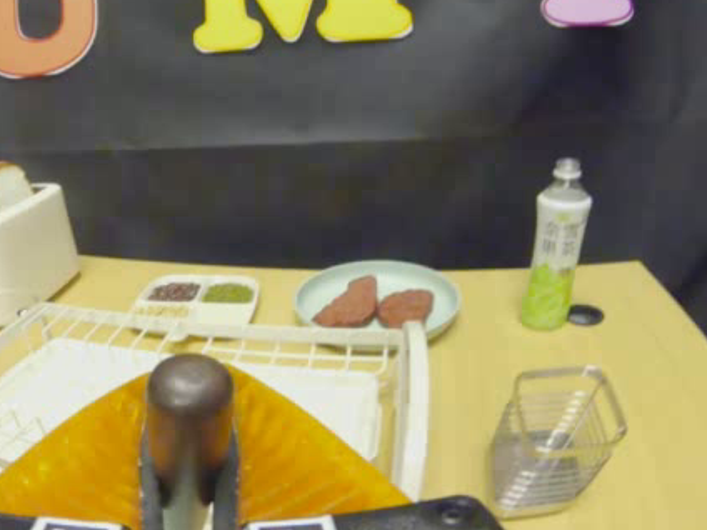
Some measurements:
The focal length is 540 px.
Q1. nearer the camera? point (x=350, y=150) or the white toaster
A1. The white toaster

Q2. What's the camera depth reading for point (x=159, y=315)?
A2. Approximately 63.8 cm

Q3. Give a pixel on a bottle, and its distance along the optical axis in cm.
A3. (x=556, y=245), 58.6 cm

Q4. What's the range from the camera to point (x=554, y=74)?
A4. Approximately 76.9 cm

